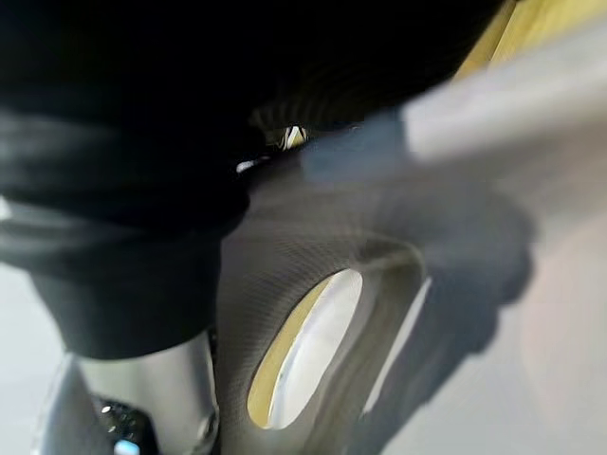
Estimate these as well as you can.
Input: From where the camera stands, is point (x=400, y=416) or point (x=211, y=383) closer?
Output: point (x=211, y=383)
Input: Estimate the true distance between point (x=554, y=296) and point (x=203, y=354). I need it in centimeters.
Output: 10.4
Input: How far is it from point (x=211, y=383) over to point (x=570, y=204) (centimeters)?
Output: 10.3
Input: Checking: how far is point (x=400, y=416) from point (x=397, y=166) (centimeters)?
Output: 9.6
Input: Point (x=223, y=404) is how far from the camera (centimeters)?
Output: 9.7
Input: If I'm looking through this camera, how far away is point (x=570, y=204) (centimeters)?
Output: 7.4
